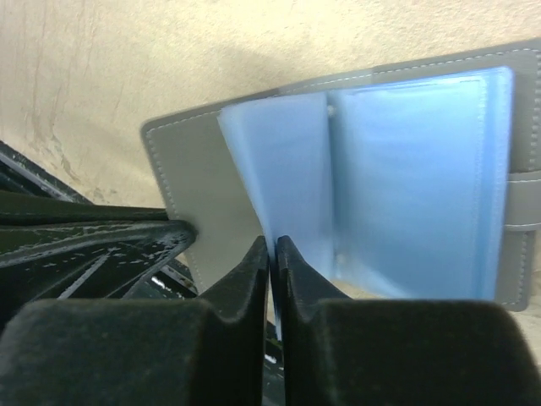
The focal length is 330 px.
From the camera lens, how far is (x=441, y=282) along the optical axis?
0.445 ft

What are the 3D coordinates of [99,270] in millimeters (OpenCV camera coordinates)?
(-70, 25, 131)

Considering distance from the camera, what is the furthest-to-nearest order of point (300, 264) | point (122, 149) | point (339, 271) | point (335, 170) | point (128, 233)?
point (122, 149) → point (339, 271) → point (335, 170) → point (128, 233) → point (300, 264)

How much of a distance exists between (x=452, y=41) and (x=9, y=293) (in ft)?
0.602

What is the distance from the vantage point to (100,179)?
254 millimetres

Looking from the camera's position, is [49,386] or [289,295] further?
[289,295]

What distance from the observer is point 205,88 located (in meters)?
0.178

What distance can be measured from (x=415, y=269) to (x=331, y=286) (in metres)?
0.068

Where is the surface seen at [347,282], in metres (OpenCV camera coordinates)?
(0.038, 0.039, 0.175)

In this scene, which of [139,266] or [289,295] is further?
[139,266]

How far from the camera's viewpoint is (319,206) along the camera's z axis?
15.0 cm

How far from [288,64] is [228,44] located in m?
0.034

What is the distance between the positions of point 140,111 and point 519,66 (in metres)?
0.194

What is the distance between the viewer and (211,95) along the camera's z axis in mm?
178

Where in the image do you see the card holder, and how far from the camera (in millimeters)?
[182,172], 135 millimeters

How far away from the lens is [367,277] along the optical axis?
163mm

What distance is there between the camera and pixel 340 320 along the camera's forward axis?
0.033 meters

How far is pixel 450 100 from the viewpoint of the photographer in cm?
11.9
